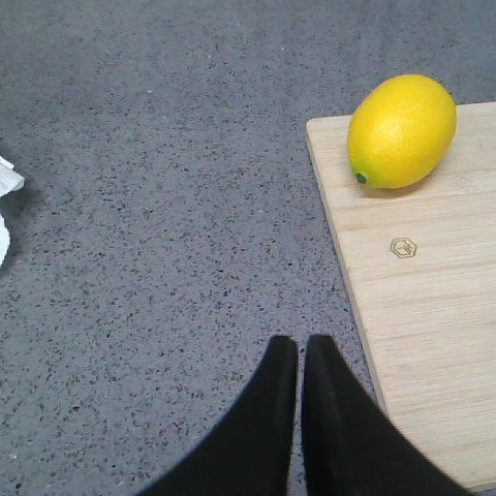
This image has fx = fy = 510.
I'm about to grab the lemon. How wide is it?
Close to 6.9 cm.
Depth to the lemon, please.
It's roughly 32.0 cm from the lens.
